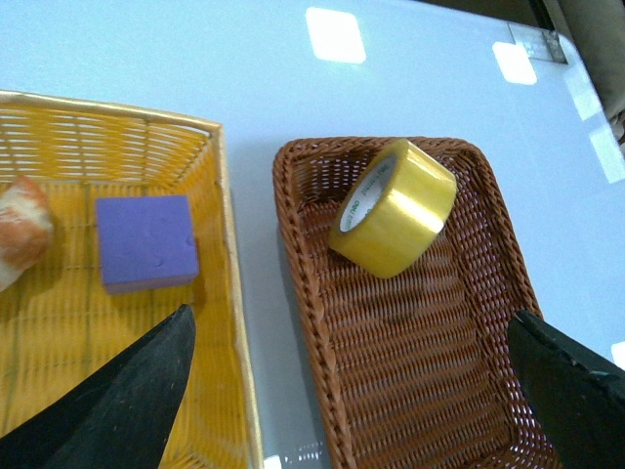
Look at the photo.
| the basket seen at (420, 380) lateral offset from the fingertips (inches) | 3.8 to the right |
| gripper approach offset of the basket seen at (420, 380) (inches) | 7.0 |
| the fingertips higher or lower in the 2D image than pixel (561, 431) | higher |
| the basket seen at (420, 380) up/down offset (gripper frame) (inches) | 9.2 down |
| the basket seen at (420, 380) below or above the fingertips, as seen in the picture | below |
